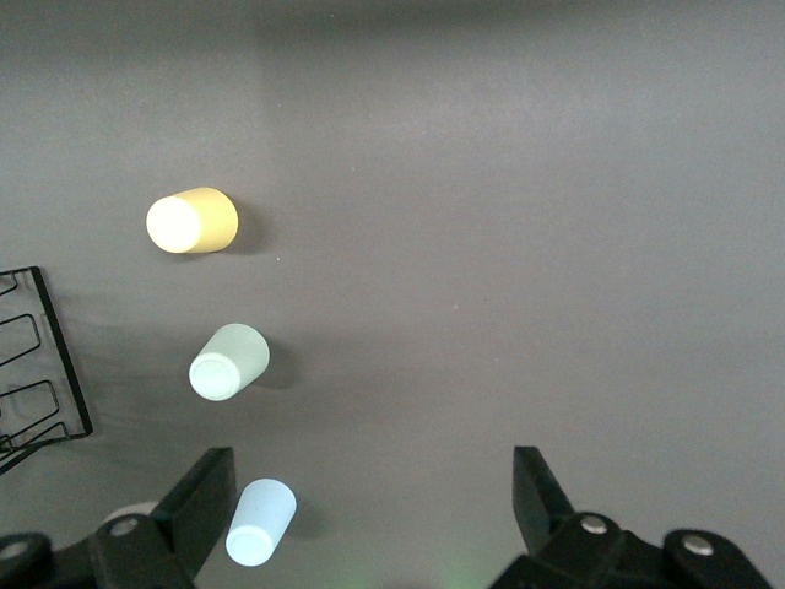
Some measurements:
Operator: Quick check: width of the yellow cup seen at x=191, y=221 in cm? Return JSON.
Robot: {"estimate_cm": 10.1}
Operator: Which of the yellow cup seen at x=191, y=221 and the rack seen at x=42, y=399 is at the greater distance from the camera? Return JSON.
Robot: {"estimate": "rack"}
